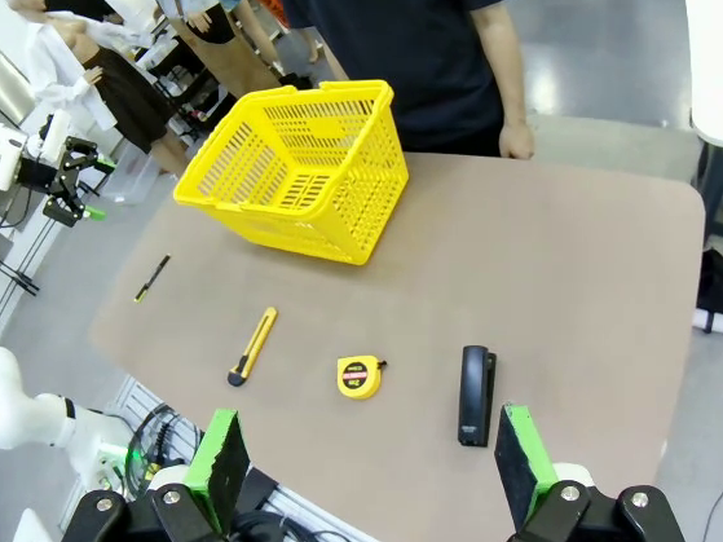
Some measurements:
Give me the range from the camera to the point at (105,471). No need to be exact. The distance between the lens and the point at (105,471) is 0.88 m.
Depth check: is the point at (258,386) in front of the stapler @ (476,396) from the camera's point of view? no
Which of the point at (636,126) and the point at (612,400) is at the greater distance from the camera? Of the point at (636,126) and the point at (612,400), the one sitting further away is the point at (636,126).
Find how much deeper the point at (137,126) is than the point at (583,384) in this image. No need to be exact. Relative to the camera, the point at (137,126) is deeper than the point at (583,384) by 1.62 m.
the depth at the point at (521,9)? No need to be exact. The camera's distance to the point at (521,9) comes out to 2.46 m.
